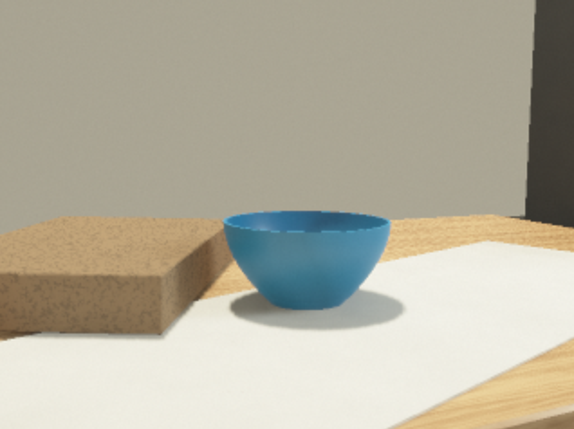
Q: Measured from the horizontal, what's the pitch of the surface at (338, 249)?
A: 76°.
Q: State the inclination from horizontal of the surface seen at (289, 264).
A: 66°.
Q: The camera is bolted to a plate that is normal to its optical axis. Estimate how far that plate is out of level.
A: 83°.
